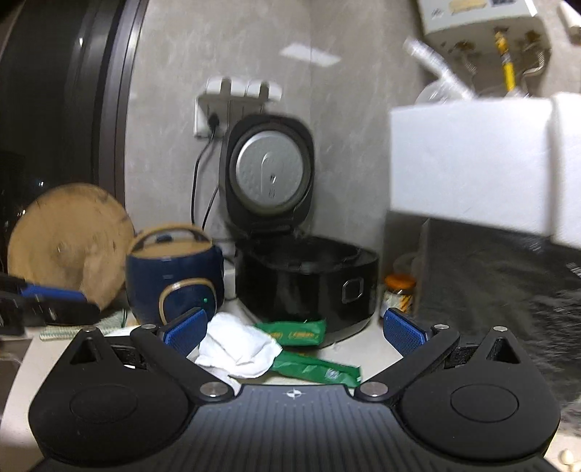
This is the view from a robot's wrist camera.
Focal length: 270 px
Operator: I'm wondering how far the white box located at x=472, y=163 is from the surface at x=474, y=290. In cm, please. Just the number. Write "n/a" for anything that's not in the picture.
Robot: 18.1
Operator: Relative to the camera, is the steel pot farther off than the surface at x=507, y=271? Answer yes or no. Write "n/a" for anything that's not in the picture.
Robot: n/a
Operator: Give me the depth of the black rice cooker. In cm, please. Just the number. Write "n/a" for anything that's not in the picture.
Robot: 45.4
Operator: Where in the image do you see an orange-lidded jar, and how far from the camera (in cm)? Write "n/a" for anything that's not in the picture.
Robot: x=399, y=291, 53.2 centimeters
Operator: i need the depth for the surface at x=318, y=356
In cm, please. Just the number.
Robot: 47.1
